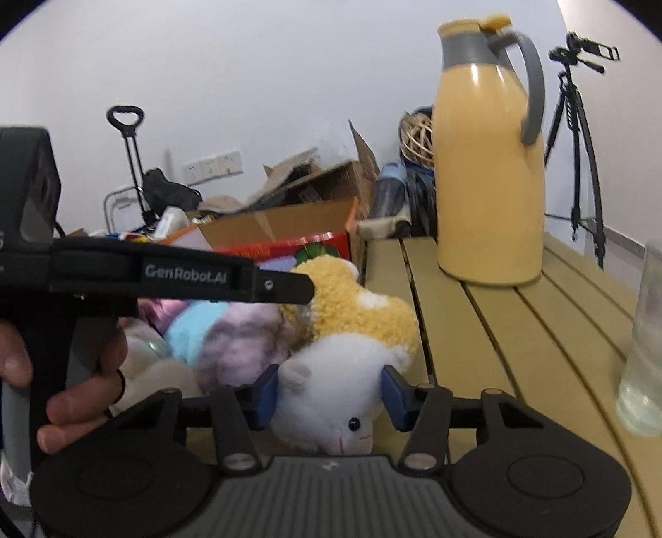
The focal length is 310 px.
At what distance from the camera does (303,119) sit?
36.57 inches

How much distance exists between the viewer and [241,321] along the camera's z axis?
0.234m

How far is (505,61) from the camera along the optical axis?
215 mm

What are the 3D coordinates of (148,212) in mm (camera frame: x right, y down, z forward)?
(-622, -294, 881)

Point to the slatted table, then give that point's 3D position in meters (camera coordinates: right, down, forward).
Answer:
(517, 331), at (0.162, 0.029, 0.233)

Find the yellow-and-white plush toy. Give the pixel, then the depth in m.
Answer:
[352, 327], 0.164 m

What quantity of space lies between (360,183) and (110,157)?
1195 mm

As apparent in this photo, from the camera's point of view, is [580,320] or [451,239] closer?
[580,320]

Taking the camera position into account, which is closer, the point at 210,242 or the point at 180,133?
the point at 210,242

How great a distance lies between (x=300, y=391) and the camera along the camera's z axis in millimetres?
128

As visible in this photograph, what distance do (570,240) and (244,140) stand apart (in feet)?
4.336

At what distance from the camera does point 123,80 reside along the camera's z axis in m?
0.853

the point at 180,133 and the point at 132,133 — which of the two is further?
the point at 180,133

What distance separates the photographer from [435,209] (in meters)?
0.489

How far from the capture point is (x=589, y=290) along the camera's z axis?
0.869ft

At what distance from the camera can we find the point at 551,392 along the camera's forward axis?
0.165 m

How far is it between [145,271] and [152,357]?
16.3cm

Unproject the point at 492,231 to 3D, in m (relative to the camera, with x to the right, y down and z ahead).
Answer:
(0.169, -0.070, 0.287)

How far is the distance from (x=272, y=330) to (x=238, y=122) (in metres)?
1.026
